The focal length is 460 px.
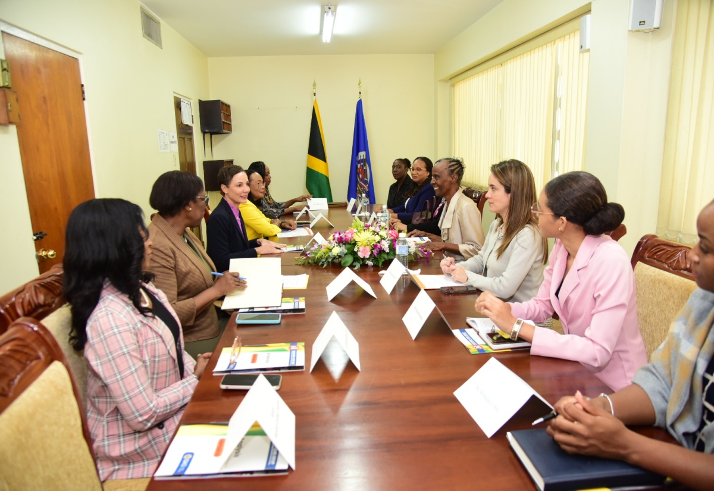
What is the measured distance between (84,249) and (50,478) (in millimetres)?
579

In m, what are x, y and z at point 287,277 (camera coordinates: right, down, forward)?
(-0.36, 0.17, 2.37)

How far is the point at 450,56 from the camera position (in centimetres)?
639

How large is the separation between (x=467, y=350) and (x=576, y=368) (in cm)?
31

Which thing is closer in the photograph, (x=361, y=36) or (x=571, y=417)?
(x=571, y=417)

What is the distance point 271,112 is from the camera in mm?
7086

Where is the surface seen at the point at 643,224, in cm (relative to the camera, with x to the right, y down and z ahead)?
(190, -14, 304)

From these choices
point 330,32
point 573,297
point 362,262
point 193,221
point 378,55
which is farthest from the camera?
point 378,55

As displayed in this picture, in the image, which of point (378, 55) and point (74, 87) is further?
point (378, 55)

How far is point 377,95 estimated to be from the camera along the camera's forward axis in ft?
23.5

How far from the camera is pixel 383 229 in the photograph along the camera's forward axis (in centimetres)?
271

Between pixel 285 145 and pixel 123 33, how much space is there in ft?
11.2

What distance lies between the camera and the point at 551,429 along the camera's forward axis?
0.95 metres

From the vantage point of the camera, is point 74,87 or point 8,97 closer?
point 8,97

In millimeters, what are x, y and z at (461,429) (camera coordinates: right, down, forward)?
(238, 421, 1050)

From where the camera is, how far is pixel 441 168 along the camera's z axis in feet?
11.5

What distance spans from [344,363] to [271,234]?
2.45 meters

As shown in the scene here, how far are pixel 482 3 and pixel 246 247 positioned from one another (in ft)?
11.5

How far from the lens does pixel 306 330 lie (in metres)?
1.66

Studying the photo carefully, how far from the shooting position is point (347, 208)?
18.6 ft

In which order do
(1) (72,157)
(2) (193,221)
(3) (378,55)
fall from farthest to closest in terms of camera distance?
(3) (378,55) → (1) (72,157) → (2) (193,221)

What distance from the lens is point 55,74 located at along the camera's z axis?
9.61 feet

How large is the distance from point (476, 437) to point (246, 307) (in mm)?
1126
